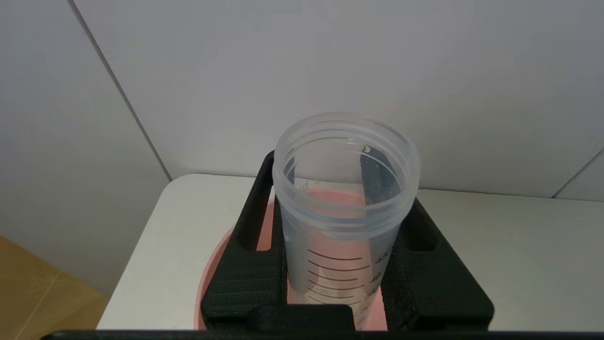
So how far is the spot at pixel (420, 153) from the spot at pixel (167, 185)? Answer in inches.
Approx. 11.3 in
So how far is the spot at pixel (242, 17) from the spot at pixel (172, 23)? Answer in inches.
Approx. 2.0 in
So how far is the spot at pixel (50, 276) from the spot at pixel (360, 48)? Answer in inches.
Approx. 52.6 in
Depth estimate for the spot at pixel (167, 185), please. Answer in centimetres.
Approx. 36.9 cm
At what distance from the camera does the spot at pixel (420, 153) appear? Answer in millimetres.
Approx. 282 mm
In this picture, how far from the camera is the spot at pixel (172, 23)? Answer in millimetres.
Approx. 208 mm
